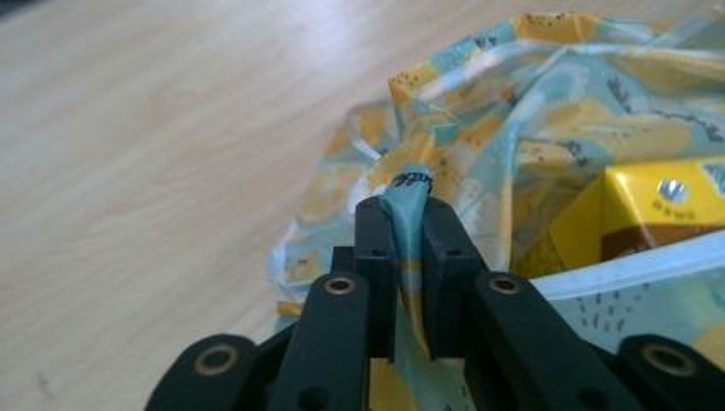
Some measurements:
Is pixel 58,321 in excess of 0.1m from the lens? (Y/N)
Y.
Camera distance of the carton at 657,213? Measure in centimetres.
That's 9.1cm.
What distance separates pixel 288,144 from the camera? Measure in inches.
Pixel 288,144 sits about 9.2in away.
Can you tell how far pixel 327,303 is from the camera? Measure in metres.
Somewhere near 0.066m.
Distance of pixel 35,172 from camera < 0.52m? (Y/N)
Y.
